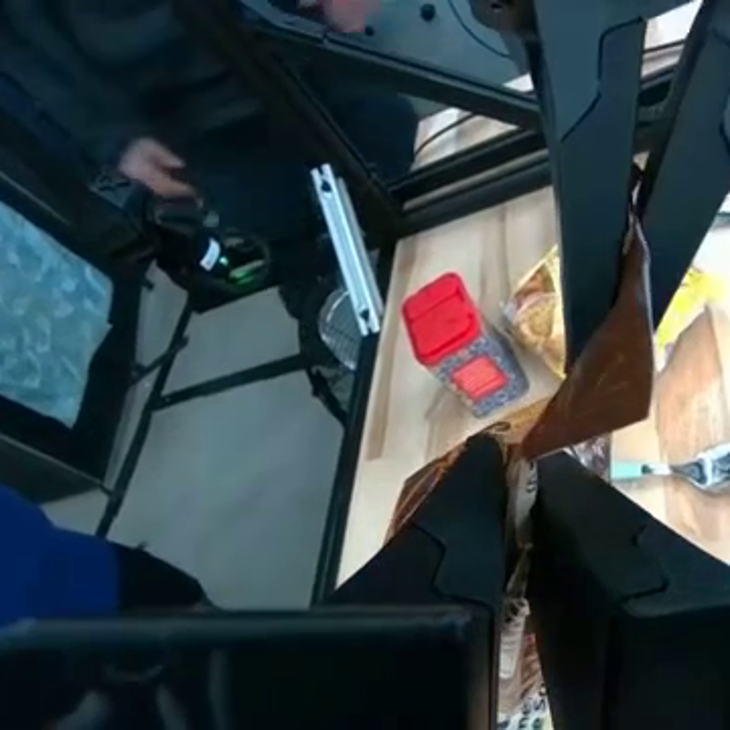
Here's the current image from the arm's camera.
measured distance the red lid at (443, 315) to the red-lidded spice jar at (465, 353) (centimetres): 3
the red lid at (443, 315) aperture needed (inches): 2
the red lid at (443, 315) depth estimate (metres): 0.43
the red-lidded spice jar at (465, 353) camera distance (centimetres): 42
